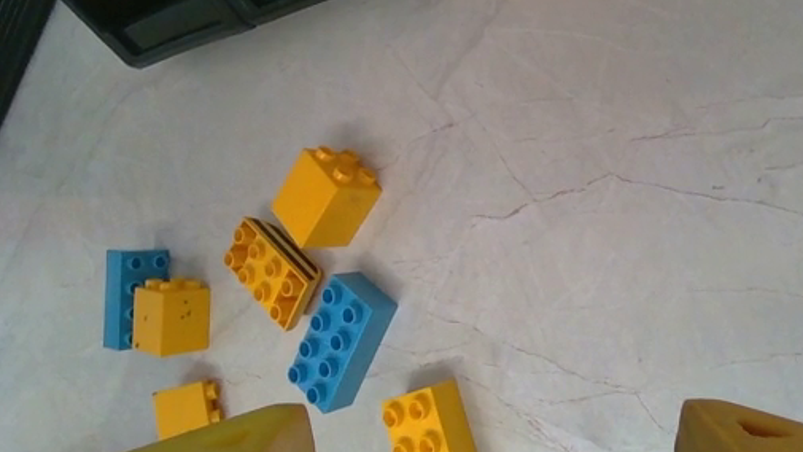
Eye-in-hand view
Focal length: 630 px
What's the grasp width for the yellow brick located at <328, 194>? 4.4 centimetres.
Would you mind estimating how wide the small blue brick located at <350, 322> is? 3.4 centimetres.
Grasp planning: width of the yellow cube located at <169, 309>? 4.3 centimetres.
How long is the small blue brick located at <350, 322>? 6.7 centimetres.
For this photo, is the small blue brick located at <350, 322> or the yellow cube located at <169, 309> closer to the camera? The small blue brick.
